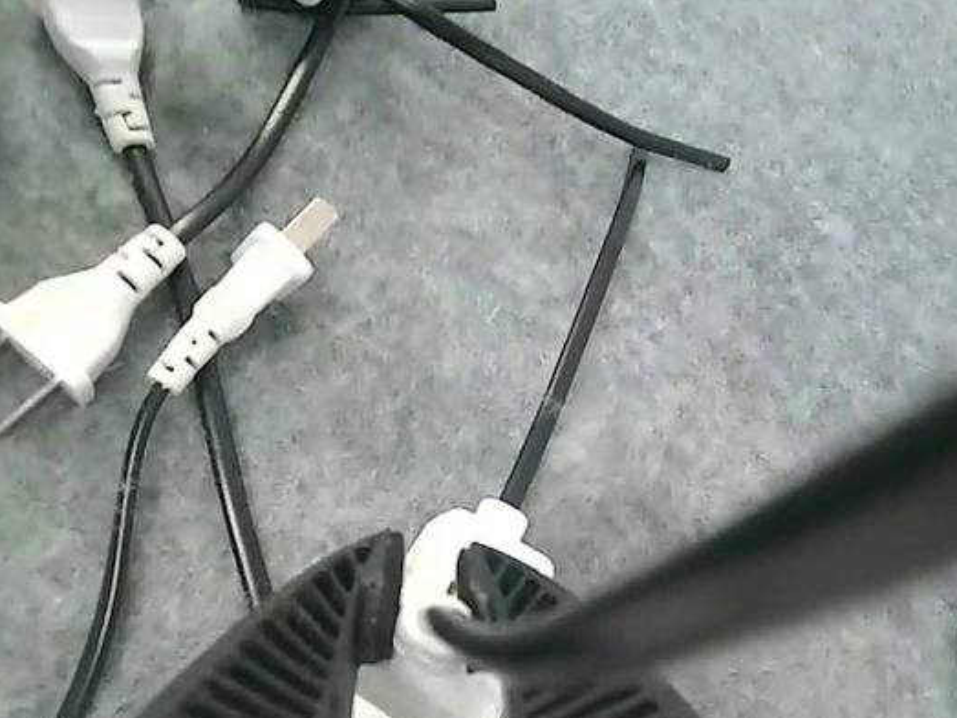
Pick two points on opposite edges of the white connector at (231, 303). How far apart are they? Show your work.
Real size ~ 5.4 cm
Edges: (155, 380), (330, 205)
Size in pixels = sqrt((330 - 155)**2 + (380 - 205)**2) = 247 px
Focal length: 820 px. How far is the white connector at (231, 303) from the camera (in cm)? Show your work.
Distance = focal length * real size / size in pixels = 820 * 5.4 / 247 = 17.9 cm
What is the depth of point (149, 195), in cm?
18.3
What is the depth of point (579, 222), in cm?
23.4
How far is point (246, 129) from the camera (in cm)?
20.0
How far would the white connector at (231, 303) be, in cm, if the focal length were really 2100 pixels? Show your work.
Distance = focal length * real size / size in pixels = 2100 * 5.4 / 247 = 45.9 cm
